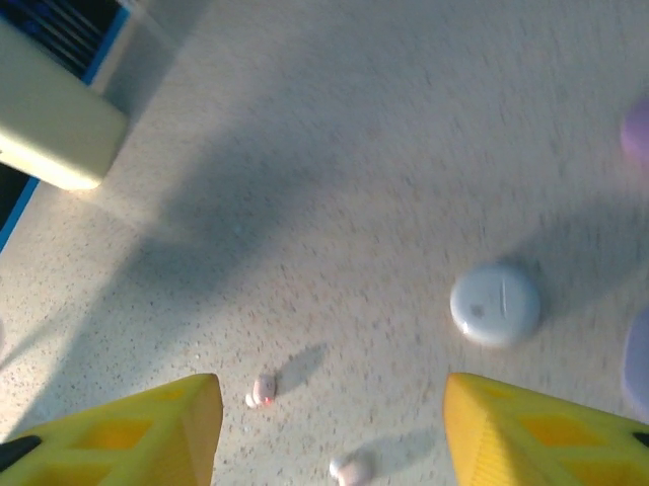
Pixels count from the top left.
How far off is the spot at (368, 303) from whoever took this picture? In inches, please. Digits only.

11.3

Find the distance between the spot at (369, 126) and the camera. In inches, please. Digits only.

13.6

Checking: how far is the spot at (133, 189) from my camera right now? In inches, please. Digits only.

19.2

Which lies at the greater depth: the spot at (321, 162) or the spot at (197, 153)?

spot at (197, 153)

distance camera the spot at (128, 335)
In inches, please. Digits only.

15.5

